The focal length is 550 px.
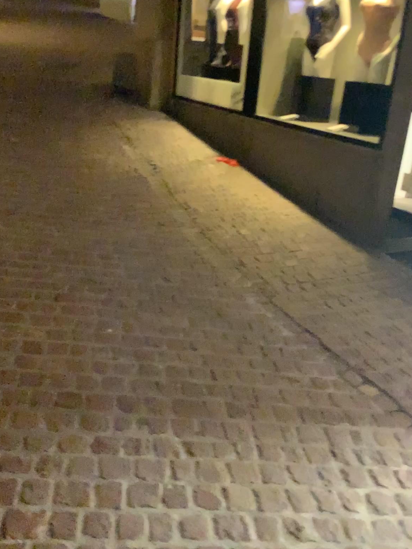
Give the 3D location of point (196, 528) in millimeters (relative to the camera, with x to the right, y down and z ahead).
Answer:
(-28, 745, 1643)

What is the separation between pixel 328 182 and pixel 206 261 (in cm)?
157

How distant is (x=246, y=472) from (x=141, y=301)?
1.19 m

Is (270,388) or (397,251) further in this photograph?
(397,251)

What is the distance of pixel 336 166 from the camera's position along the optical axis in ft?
14.3

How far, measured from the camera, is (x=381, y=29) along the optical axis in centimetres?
432

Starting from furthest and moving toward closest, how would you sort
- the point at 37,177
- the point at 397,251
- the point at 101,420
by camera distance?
1. the point at 37,177
2. the point at 397,251
3. the point at 101,420

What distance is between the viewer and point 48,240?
10.8ft

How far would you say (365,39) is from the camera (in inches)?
177

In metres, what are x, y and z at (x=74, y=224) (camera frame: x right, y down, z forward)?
(-0.84, -0.32, 3.58)

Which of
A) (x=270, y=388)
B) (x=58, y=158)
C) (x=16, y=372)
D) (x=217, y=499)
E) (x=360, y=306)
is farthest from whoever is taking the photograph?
(x=58, y=158)

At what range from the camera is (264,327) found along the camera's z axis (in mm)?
2852

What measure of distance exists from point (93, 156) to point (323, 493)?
3847 millimetres

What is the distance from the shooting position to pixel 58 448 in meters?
1.82

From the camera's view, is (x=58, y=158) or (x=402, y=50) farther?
(x=58, y=158)

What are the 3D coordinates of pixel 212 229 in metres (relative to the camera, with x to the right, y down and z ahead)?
(0.04, -0.32, 3.93)

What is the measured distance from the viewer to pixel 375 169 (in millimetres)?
3977

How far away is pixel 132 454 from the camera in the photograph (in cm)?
186

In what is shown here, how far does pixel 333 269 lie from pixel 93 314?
5.51 feet

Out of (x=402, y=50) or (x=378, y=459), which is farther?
(x=402, y=50)

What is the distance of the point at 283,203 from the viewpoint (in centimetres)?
468

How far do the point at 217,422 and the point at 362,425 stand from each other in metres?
0.62

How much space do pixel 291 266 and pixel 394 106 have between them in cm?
133
